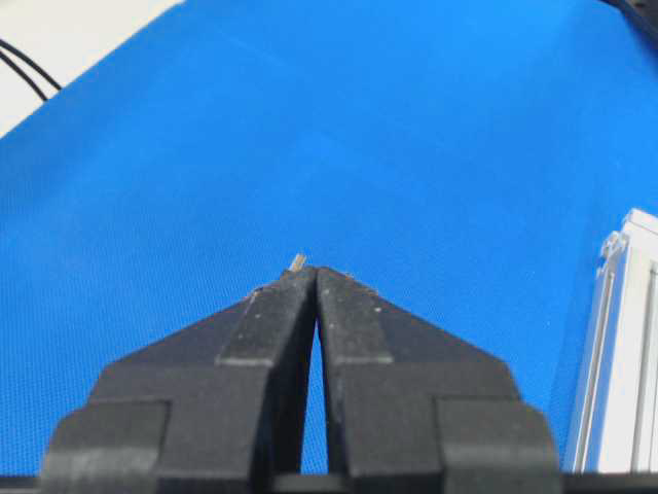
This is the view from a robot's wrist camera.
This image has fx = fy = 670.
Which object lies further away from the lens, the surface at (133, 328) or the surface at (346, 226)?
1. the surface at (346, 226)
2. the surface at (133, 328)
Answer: 1
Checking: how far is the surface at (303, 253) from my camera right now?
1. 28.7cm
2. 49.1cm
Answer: 1
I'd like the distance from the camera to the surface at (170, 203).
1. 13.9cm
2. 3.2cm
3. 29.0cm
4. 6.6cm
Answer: 3
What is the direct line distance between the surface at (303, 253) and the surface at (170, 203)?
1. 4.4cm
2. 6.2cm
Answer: 2
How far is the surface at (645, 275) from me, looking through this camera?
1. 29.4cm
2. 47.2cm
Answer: 1
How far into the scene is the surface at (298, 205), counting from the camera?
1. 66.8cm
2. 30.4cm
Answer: 2
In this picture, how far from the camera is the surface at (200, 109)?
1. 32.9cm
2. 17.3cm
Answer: 1
